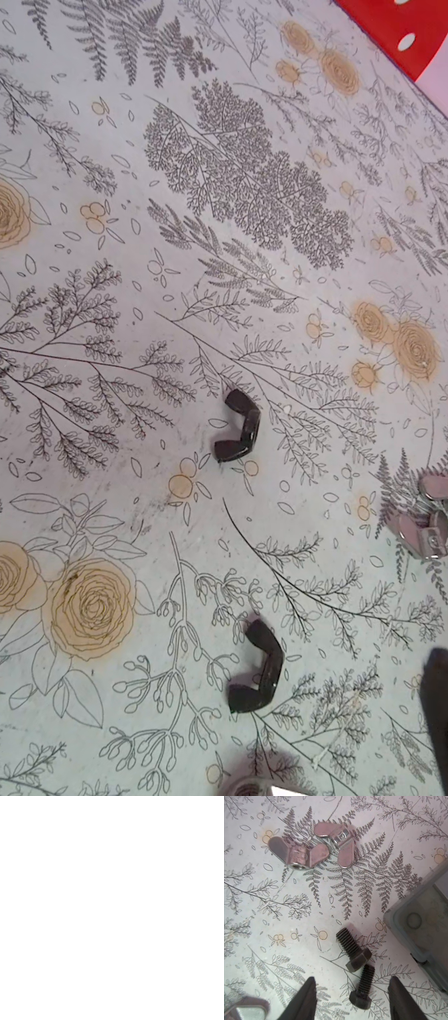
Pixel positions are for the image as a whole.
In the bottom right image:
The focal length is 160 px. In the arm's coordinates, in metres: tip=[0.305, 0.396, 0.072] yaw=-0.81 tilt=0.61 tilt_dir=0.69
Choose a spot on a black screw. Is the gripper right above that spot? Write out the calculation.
Black screw: pixel (361, 988)
Where the gripper would land: (348, 968)
Offset right in the picture ≈ 0.012 m
Offset up in the picture ≈ -0.018 m
Picture right, in the arm's axes = (cos(yaw), sin(yaw)) = (cos(-0.81), sin(-0.81)) = (0.689, -0.724)
Picture up, in the arm's axes = (-sin(yaw), cos(yaw)) = (0.724, 0.689)
Move = offset right × picture right + offset up × picture up = 0.012 × (0.689, -0.724) + (-0.018) × (0.724, 0.689) = (-0.005, -0.021) m
New position = tip + move = (0.305, 0.396) + (-0.005, -0.021) = (0.300, 0.375) m
Length of the move = √((-0.005)² + (-0.021)²) = 0.022 m
Lined up (within 0.02 m)? 0.022 ≥ 0.02, so no
